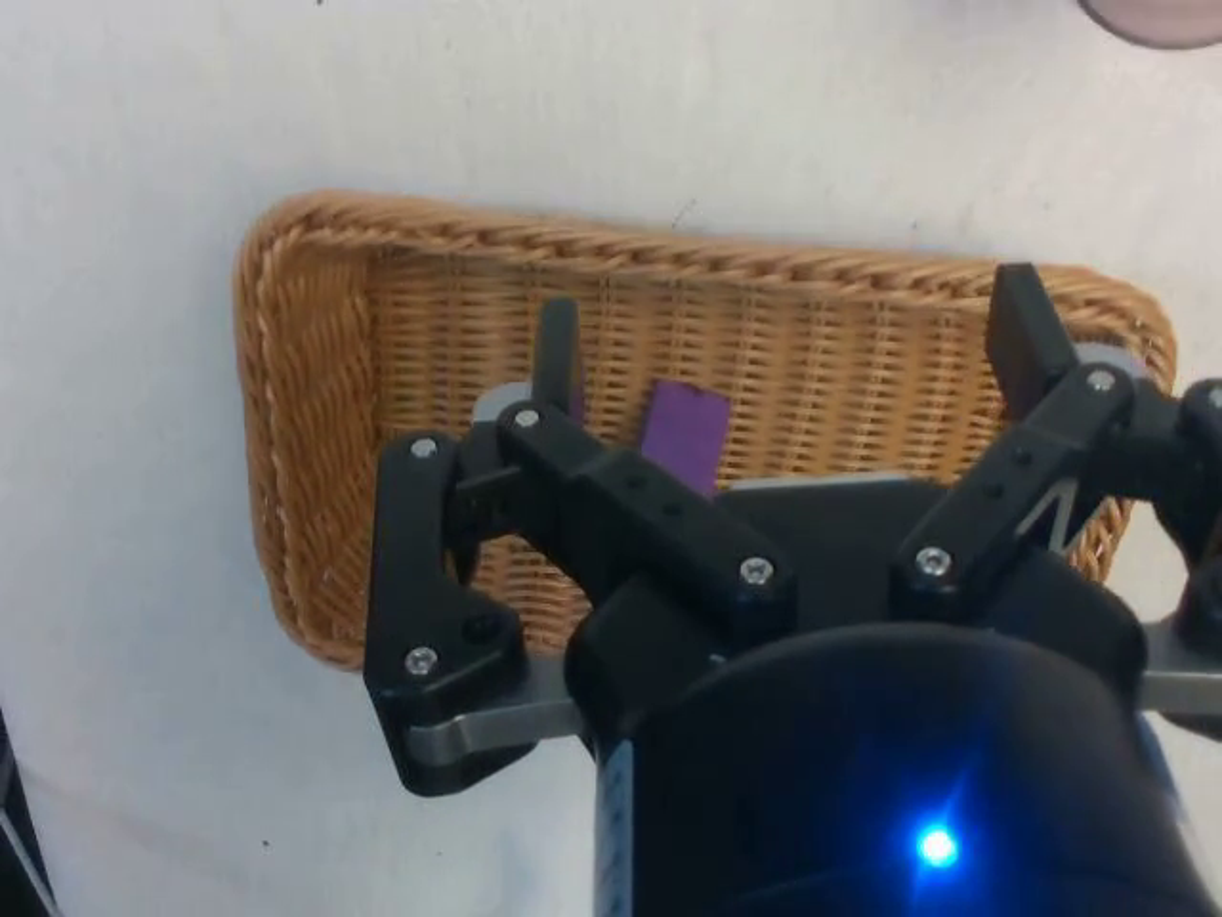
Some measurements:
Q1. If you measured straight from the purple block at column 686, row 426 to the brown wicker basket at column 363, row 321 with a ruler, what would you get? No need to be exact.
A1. approximately 12 cm

